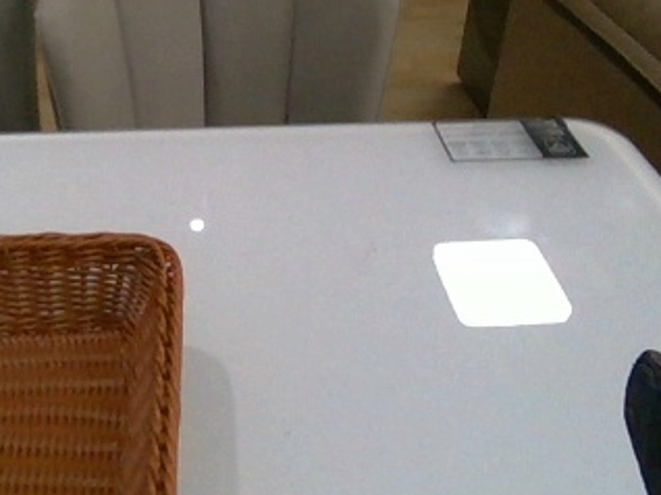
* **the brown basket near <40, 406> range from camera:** 19.5 inches.
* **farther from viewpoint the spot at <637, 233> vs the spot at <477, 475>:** The spot at <637, 233>.
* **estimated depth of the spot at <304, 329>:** 23.4 inches.
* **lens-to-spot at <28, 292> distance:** 21.0 inches.
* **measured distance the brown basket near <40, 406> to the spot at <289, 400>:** 6.2 inches.
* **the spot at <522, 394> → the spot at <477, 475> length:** 3.2 inches.
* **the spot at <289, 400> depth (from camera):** 21.3 inches.
